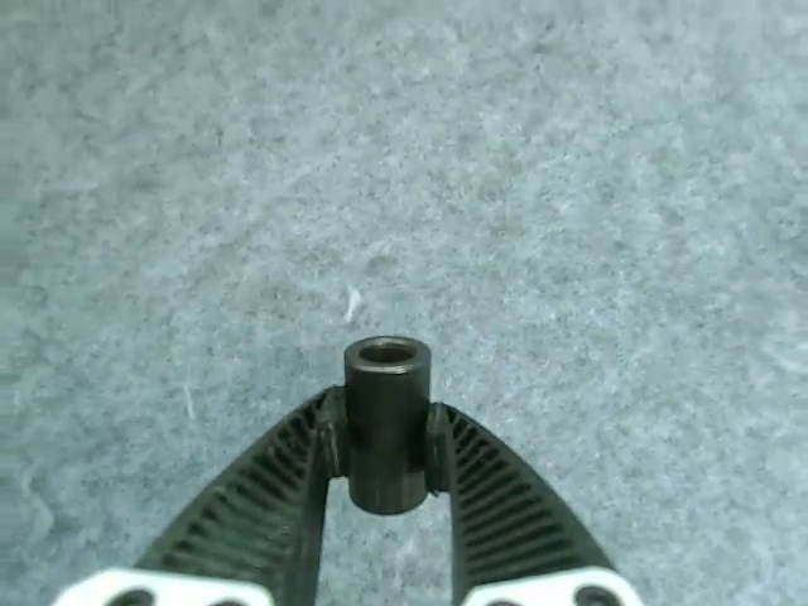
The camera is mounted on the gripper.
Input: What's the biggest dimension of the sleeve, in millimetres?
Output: Best guess, 38 millimetres.
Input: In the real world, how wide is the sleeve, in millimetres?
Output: Around 16 millimetres, I'd say.
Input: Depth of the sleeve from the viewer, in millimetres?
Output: It's about 114 millimetres away.
